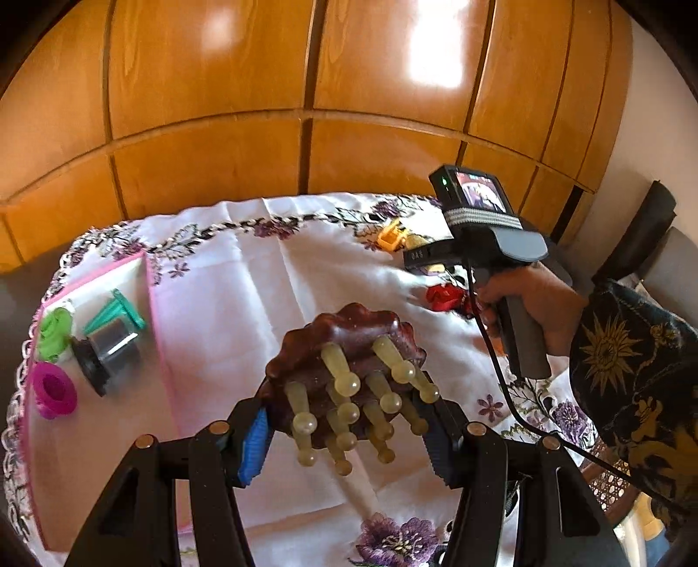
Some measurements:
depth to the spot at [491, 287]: 0.207 m.
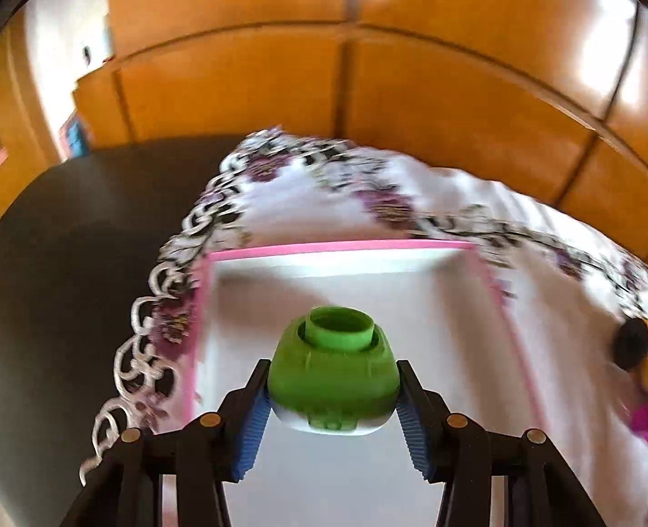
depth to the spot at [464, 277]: 0.189 m.
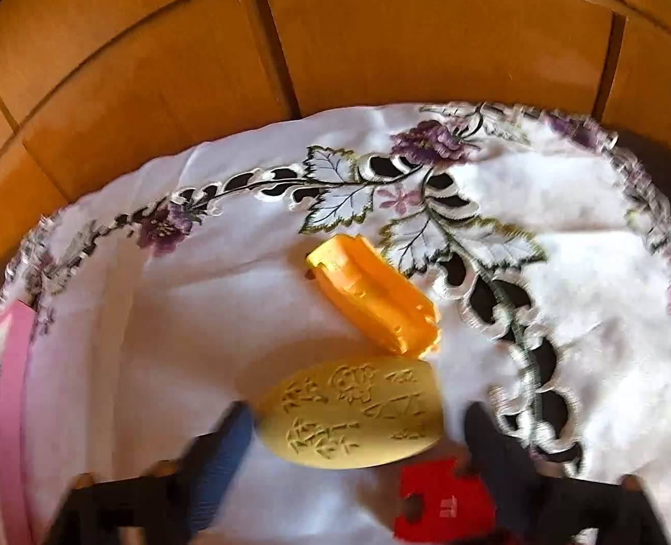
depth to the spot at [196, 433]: 0.126 m.
